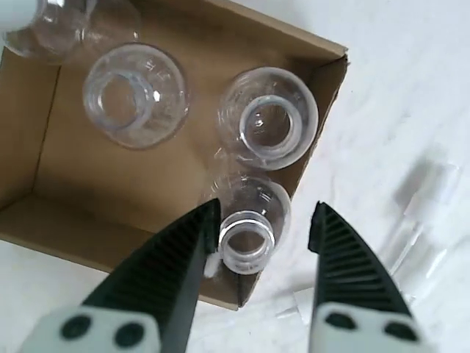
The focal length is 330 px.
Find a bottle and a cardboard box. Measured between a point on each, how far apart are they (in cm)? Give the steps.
Bottle: at (280, 124), depth ≈ 12.6 cm
Cardboard box: at (84, 198), depth ≈ 23.6 cm
Difference in the image plane ≈ 13.1 cm
Depth difference = 23.6 - 12.6 = 11.0 cm
Total distance = √(difference in the image plane² + depth difference²) = √(13.1² + 11.0²) = 17.1 cm
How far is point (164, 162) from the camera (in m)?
0.233
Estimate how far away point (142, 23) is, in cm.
21.0
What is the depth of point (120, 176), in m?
0.235
